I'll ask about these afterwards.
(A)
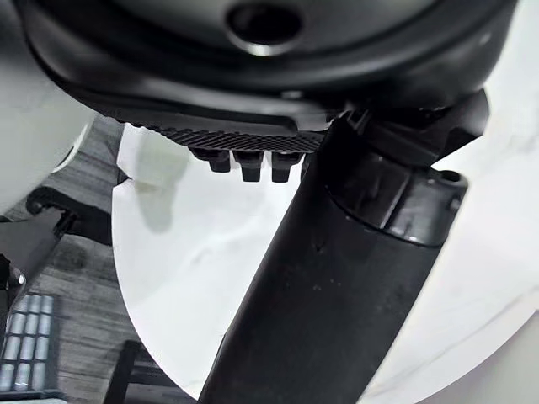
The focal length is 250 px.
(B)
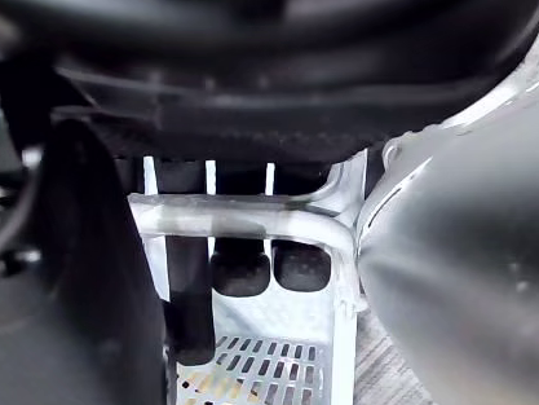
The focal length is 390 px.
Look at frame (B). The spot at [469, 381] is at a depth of 8.5 cm.
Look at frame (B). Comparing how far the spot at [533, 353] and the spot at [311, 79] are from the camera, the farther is the spot at [533, 353].
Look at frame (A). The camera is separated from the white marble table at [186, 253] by 28.9 cm.
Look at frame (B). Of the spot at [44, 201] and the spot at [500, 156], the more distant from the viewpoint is the spot at [500, 156].
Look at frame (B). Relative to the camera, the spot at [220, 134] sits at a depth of 5.8 cm.
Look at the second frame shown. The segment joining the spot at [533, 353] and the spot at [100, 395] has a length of 7.8 cm.
